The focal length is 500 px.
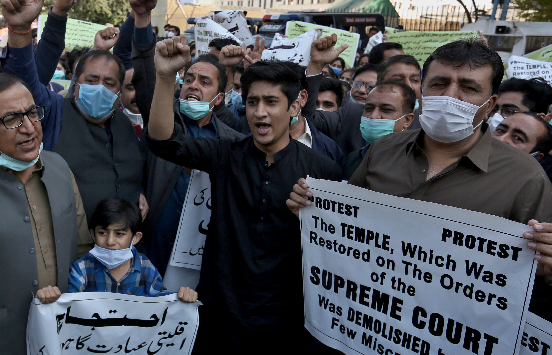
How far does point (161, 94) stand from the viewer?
264cm

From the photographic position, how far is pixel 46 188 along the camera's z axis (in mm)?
2354

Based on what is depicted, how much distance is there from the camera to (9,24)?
9.06 ft

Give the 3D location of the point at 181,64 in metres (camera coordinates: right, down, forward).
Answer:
(-0.50, -0.60, 2.66)

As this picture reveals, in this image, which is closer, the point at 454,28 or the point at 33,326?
the point at 33,326

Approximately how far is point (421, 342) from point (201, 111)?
208 cm

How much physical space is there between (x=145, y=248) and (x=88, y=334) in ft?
3.25

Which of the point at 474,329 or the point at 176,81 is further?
the point at 176,81

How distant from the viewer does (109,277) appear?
8.63 feet

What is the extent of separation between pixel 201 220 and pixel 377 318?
1.35m

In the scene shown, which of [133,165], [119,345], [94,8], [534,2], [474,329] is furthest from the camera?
[94,8]

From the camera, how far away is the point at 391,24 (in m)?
22.7

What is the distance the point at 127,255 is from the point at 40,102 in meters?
1.03

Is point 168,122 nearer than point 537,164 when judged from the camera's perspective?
No

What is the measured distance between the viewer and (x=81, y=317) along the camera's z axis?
238cm

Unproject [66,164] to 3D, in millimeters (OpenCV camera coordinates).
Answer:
(-1118, -73, 2602)

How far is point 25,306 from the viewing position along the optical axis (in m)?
2.26

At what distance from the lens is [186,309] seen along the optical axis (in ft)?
8.45

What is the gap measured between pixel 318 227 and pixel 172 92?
1.06 metres

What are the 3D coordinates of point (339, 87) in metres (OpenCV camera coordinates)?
(0.62, -0.89, 5.06)

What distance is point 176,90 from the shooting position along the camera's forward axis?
15.7ft

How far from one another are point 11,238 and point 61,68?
24.0ft

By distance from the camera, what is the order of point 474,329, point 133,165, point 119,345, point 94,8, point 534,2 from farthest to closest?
point 94,8 > point 534,2 > point 133,165 > point 119,345 > point 474,329
